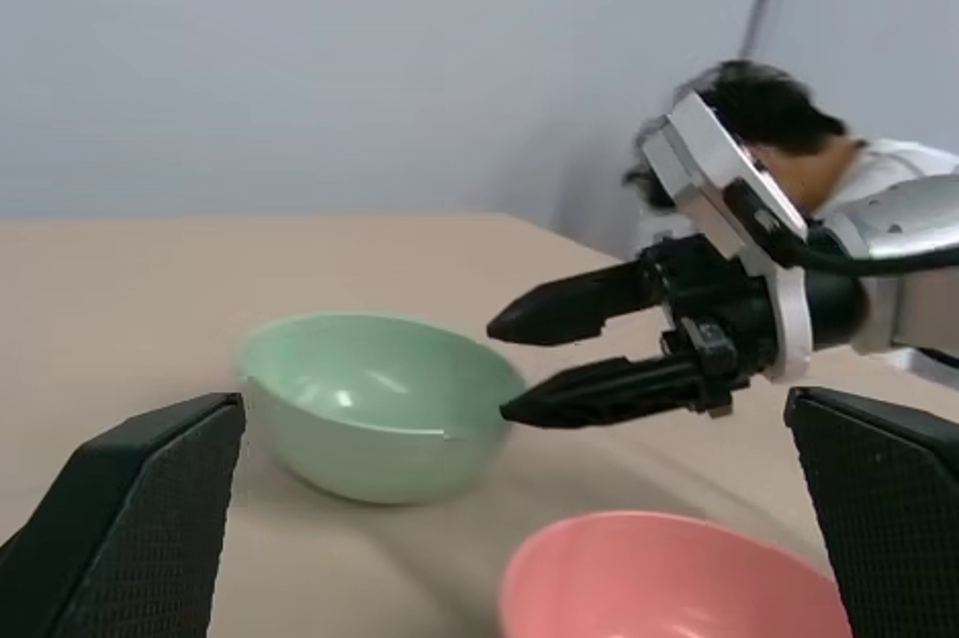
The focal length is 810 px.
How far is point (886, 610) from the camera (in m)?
0.08
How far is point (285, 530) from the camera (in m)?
0.34
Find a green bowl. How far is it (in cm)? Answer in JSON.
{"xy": [373, 405], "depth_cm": 43.9}
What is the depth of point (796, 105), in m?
1.04
